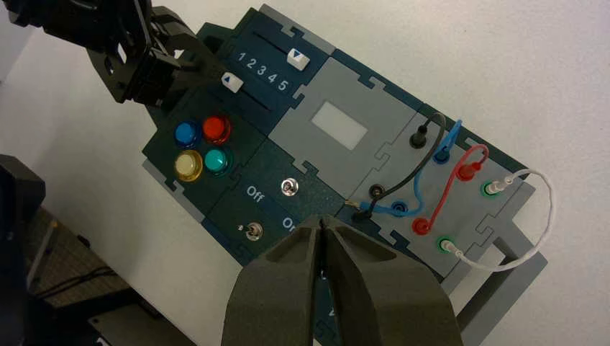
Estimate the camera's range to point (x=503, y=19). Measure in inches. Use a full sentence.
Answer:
From the viewpoint of this photo, point (x=503, y=19) is 13.4 inches away.
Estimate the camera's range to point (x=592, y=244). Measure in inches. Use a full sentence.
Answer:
From the viewpoint of this photo, point (x=592, y=244) is 11.4 inches away.
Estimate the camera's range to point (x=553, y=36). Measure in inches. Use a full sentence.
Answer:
From the viewpoint of this photo, point (x=553, y=36) is 12.8 inches away.
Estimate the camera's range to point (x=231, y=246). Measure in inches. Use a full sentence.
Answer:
From the viewpoint of this photo, point (x=231, y=246) is 11.5 inches away.
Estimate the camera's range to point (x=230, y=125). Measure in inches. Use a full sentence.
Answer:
From the viewpoint of this photo, point (x=230, y=125) is 12.2 inches away.
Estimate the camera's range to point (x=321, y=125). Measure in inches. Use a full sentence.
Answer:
From the viewpoint of this photo, point (x=321, y=125) is 11.3 inches away.
